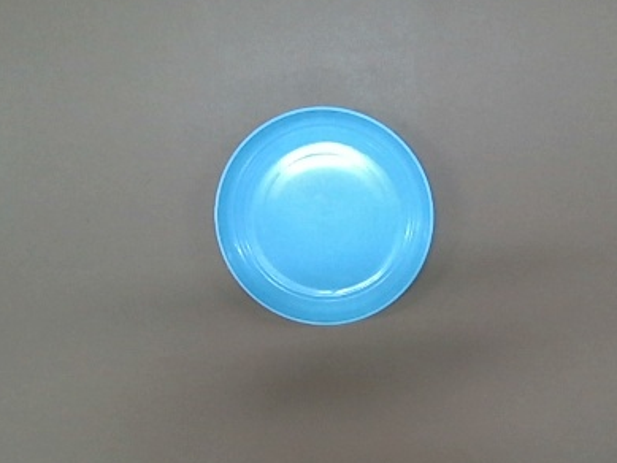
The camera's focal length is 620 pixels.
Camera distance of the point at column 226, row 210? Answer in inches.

22.5

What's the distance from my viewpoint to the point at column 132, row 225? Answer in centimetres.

59.9

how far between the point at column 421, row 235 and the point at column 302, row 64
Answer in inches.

7.4

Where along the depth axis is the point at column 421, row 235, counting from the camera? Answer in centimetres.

56.2

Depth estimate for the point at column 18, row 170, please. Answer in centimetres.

59.9

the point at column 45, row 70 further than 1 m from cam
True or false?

False.

